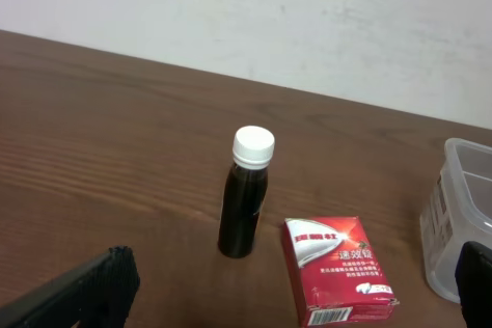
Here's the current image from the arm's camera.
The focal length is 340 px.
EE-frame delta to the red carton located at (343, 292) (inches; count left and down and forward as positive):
-1.5, 5.1, 3.8
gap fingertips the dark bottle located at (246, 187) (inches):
6.3
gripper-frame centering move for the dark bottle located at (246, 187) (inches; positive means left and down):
1.2, 2.7
